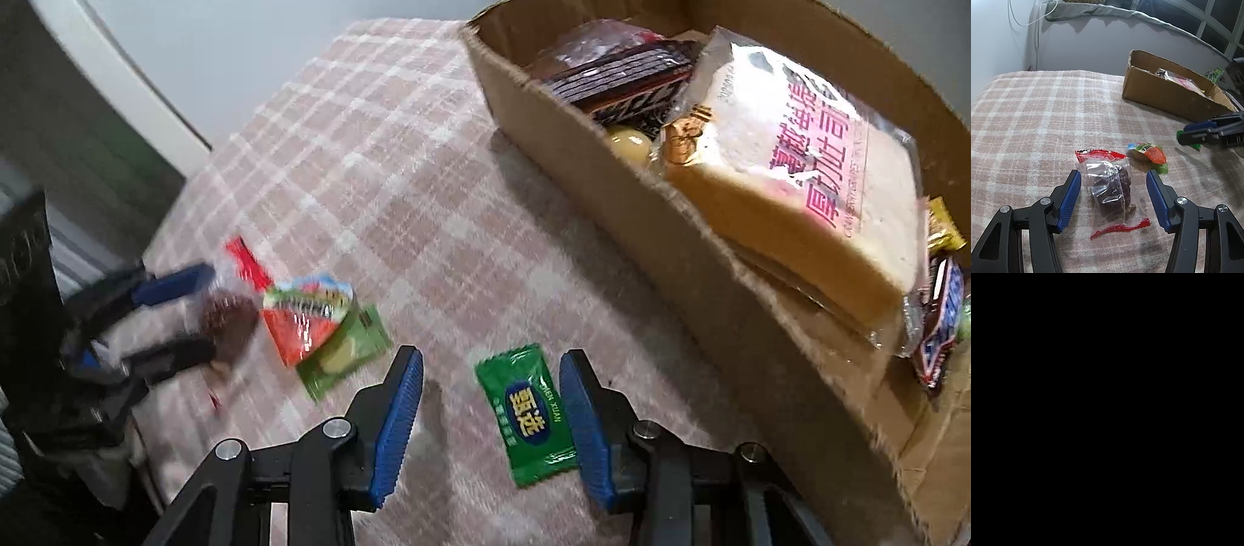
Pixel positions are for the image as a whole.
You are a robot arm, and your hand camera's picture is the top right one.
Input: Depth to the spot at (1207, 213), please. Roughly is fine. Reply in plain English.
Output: Looks like 0.06 m.
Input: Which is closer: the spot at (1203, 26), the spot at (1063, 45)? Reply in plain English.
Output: I'd say the spot at (1063, 45).
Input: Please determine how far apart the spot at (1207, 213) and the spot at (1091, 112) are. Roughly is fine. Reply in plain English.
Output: 0.20 m
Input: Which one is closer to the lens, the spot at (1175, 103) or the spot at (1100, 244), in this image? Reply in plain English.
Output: The closer one is the spot at (1100, 244).
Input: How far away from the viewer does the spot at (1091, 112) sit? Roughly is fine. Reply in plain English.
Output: That's 0.22 m.
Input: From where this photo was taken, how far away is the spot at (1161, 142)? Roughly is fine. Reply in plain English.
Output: Around 0.20 m.
